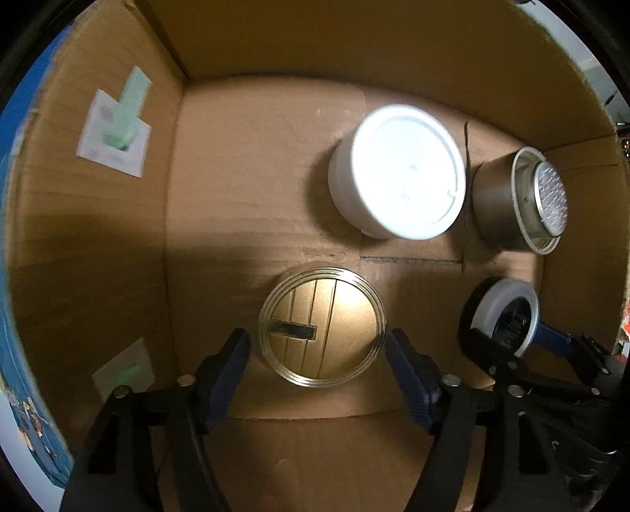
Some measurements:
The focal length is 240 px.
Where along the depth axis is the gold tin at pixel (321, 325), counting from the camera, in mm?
109mm

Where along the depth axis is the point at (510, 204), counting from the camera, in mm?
106mm

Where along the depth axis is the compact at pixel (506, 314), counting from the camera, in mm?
110mm

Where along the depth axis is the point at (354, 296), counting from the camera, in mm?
110mm

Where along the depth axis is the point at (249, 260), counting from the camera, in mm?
134mm

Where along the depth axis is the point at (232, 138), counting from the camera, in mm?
122mm

